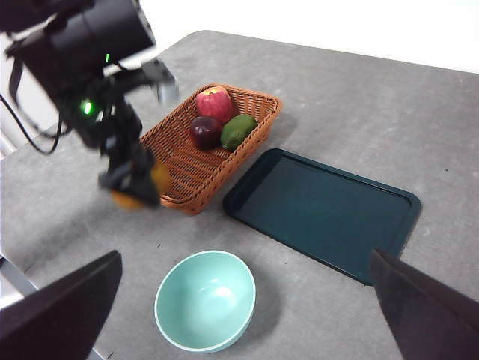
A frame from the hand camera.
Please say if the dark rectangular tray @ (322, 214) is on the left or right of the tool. right
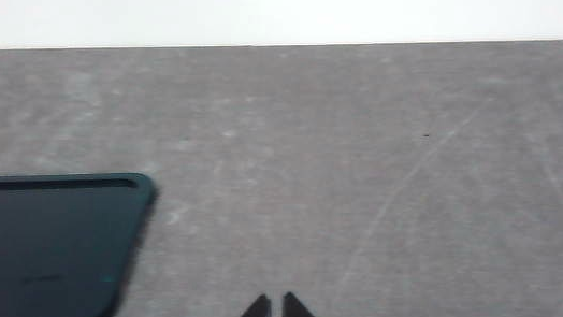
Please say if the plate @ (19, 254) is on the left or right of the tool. left
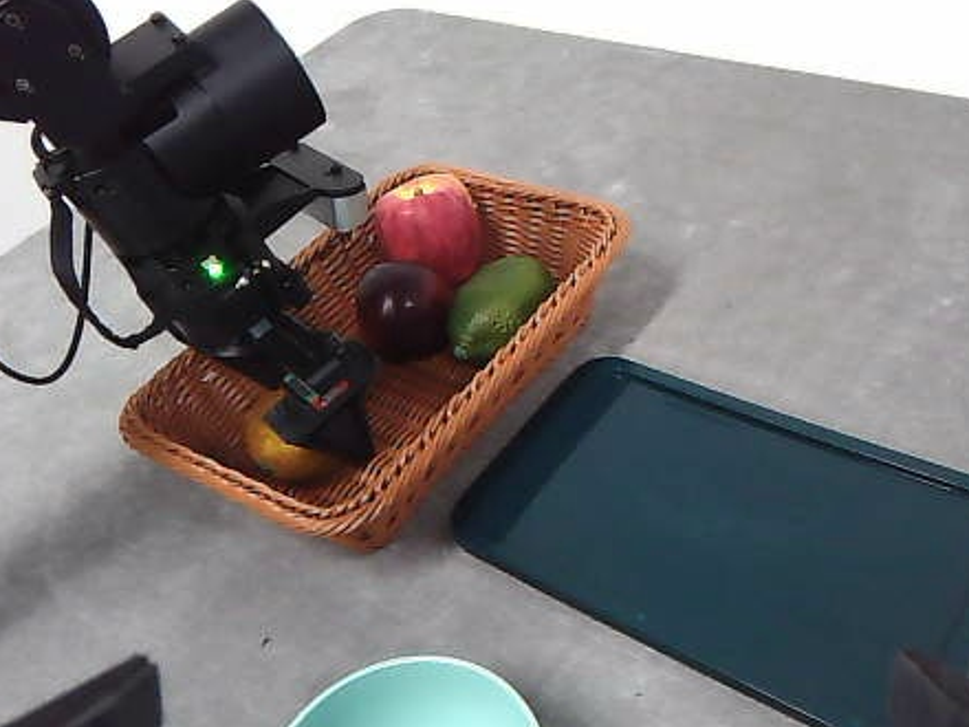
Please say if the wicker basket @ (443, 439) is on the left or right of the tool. left
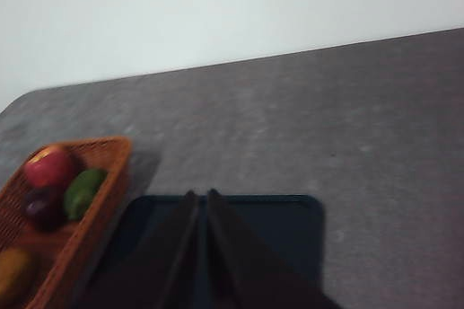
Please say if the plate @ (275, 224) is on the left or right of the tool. right
